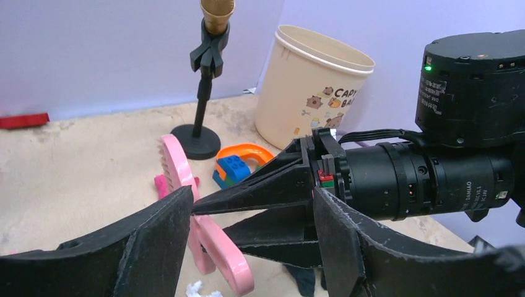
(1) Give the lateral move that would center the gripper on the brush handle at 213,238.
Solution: 2 cm to the left
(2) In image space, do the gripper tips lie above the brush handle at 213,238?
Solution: yes
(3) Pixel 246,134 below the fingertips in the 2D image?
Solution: no
